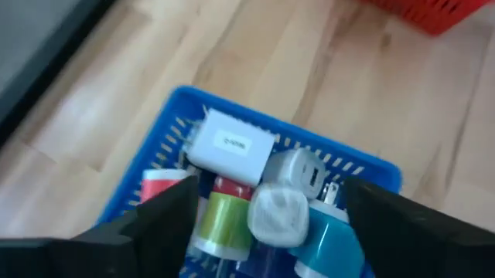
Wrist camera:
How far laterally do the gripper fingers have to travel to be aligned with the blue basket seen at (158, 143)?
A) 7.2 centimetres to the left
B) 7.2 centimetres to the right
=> A
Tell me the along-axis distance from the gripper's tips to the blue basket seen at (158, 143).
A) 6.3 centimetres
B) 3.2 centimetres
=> A
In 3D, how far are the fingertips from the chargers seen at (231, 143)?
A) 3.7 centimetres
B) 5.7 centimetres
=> B
